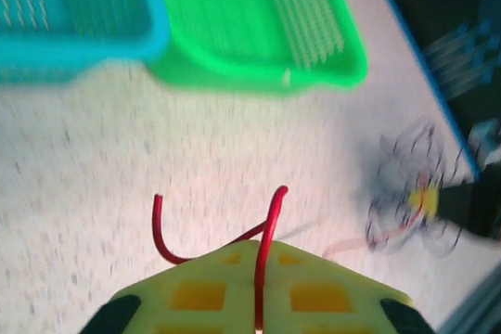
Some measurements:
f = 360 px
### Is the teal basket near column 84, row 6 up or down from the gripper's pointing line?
up

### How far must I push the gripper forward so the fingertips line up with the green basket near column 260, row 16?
~43.6 centimeters

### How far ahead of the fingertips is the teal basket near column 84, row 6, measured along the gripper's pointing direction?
~24.2 centimeters

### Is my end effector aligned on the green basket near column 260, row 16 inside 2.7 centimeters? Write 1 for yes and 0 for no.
1

